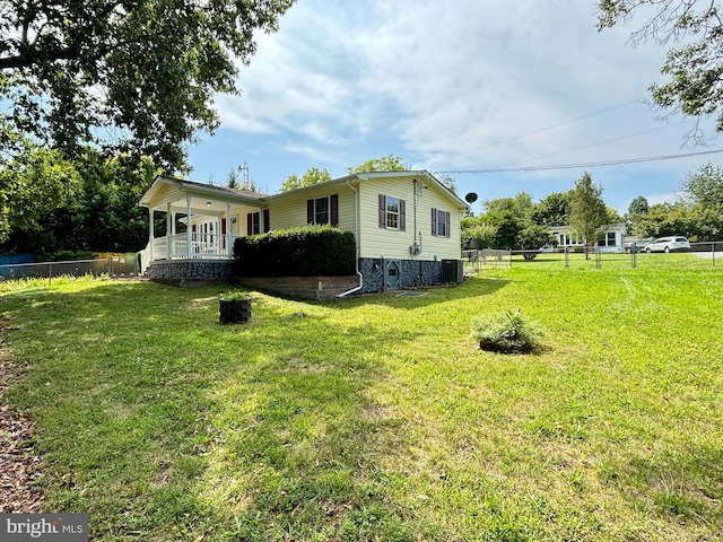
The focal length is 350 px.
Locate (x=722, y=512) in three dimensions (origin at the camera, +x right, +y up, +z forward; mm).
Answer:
(2082, -1391, 2045)

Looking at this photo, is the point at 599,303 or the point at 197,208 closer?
the point at 599,303

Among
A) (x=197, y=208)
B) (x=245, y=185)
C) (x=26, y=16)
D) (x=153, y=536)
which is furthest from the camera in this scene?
(x=245, y=185)

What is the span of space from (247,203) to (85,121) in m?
5.45

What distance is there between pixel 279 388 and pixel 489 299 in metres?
7.30

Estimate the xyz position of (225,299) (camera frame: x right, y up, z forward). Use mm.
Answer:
(-2612, -553, 6801)

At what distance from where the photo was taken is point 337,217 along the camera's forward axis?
12.1 meters

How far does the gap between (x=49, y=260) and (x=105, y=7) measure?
2011cm

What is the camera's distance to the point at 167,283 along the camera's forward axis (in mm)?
12398

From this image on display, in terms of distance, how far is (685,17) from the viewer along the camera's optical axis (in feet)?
12.7

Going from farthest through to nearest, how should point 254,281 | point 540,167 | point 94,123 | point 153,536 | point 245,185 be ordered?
point 245,185 → point 540,167 → point 254,281 → point 94,123 → point 153,536

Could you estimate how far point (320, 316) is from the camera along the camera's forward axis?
7727 mm

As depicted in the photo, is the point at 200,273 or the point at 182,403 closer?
the point at 182,403

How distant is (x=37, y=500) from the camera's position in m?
2.27

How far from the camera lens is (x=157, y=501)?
2.22 meters

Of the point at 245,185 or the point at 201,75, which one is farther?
the point at 245,185

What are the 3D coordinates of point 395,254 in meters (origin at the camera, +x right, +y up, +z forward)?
(1.25, 0.59, 12.87)

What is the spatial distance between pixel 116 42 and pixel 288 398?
9.81 metres

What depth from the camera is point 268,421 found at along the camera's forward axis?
10.1ft

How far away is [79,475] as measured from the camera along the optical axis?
2455mm

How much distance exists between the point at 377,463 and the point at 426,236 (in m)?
12.4

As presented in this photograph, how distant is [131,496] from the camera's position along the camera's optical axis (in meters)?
2.27

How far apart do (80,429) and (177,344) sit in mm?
2364
